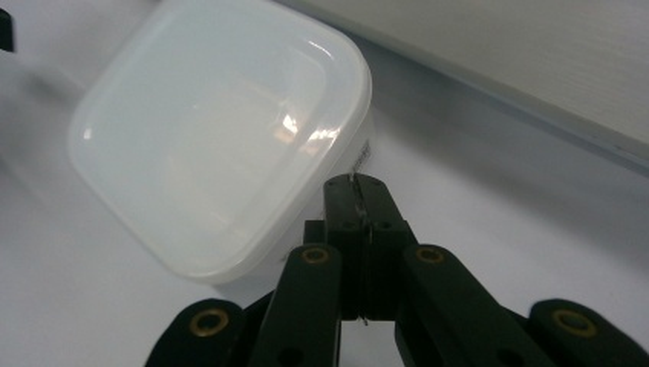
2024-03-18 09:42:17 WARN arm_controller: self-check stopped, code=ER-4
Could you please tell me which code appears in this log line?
ER-4

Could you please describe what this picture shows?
A black robotic gripper with its fingers together is beside a whitish, translucent container with rounded corners on a pale surface.

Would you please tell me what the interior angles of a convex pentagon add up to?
The interior angles of a convex pentagon add up to 540 degrees.

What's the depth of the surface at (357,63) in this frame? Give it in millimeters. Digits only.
127

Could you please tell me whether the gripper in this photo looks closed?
Yes, it does.

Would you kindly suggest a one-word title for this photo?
Gripper

